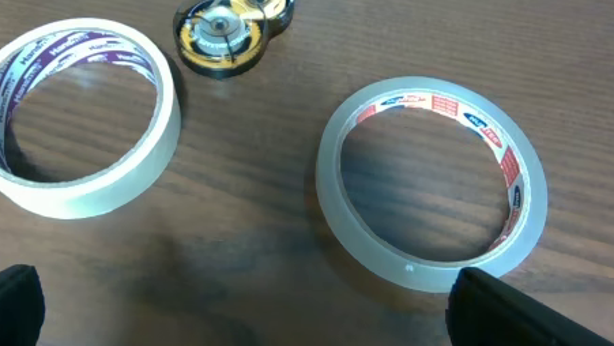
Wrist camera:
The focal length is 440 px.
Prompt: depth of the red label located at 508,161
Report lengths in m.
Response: The camera is 0.191 m from the red label located at 508,161.

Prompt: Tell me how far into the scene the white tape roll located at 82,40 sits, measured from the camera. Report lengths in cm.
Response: That's 21.3 cm.

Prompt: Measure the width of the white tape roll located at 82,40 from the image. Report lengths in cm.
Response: 8.8 cm wide.

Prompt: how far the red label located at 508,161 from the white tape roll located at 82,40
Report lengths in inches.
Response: About 8.0 in apart.

